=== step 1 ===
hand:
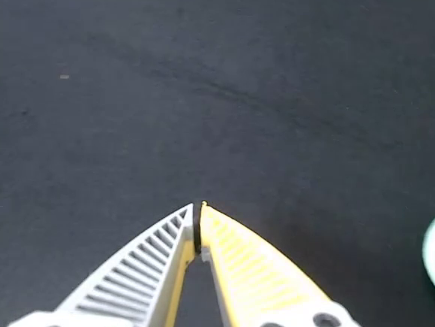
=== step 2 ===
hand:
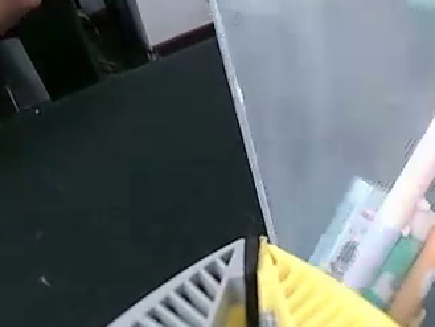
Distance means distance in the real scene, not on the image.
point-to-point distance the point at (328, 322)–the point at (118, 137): 35.8 centimetres
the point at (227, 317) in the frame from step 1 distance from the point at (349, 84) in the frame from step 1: 17.5 centimetres
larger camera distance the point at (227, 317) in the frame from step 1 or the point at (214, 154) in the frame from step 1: The point at (214, 154) in the frame from step 1
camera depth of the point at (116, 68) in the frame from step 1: 22.4 centimetres
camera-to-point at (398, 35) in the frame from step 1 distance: 22.4 centimetres
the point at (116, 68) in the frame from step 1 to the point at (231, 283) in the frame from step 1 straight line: 17.8 centimetres
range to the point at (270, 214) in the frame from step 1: 18.8 centimetres
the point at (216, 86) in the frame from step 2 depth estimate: 46.9 centimetres
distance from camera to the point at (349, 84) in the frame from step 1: 21.3 centimetres
